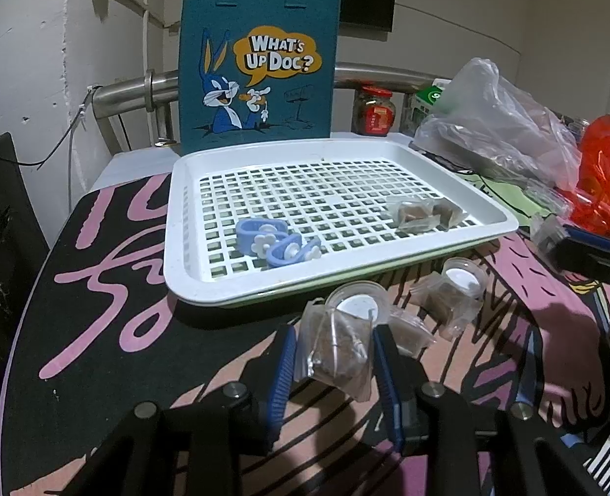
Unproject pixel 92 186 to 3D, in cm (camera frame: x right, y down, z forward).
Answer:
(-32.9, -9.5, 37.4)

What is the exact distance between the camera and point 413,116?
1.944 ft

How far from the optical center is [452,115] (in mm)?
469

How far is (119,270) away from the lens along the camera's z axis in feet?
0.73

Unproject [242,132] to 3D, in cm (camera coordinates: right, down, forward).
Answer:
(-10.6, -19.0, 46.5)

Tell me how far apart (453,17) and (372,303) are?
2.27 m

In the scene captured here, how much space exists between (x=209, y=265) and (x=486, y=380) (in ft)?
0.68

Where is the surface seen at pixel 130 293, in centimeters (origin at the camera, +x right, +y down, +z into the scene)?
(-13.5, 3.4, 20.3)

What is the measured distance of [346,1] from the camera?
1.22 metres

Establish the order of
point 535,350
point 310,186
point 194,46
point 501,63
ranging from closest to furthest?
point 535,350
point 310,186
point 194,46
point 501,63

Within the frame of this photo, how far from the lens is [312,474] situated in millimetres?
114

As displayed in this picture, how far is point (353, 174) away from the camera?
1.205 feet

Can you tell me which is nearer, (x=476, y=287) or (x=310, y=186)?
(x=476, y=287)

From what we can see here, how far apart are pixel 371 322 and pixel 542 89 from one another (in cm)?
275.0

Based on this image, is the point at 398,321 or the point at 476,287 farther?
the point at 476,287

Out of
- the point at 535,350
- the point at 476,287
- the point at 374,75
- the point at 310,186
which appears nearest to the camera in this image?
the point at 535,350

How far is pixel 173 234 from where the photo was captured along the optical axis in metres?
0.21

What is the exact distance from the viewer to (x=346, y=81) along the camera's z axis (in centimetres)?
56.3

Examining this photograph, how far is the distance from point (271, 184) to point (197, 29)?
0.29 meters

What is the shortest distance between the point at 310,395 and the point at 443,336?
0.322 ft

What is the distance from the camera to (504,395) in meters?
0.14

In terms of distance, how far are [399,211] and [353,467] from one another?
0.21 meters

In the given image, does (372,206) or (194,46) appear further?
(194,46)
